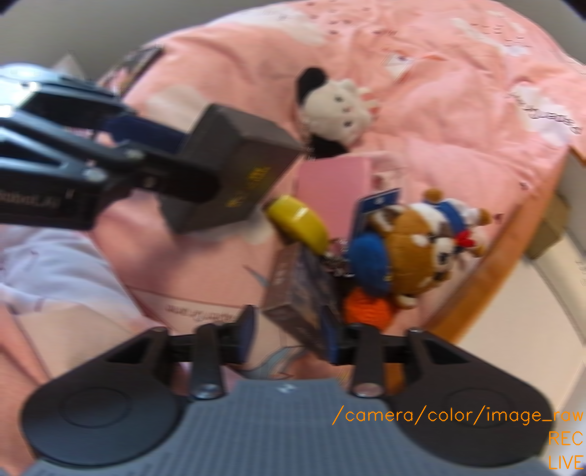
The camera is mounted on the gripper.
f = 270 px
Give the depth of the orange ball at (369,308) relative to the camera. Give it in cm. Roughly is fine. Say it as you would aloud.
twenty centimetres
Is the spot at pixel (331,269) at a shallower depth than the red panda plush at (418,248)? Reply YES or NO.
NO
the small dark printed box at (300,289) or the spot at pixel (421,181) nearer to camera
the small dark printed box at (300,289)
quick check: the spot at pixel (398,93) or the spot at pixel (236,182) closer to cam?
the spot at pixel (236,182)
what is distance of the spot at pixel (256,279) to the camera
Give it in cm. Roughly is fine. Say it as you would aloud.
twenty centimetres
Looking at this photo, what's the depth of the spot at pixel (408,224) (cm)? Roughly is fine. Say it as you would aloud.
seventeen centimetres
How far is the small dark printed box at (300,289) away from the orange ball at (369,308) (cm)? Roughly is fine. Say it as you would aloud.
six centimetres
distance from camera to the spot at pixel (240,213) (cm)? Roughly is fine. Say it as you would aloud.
eighteen centimetres
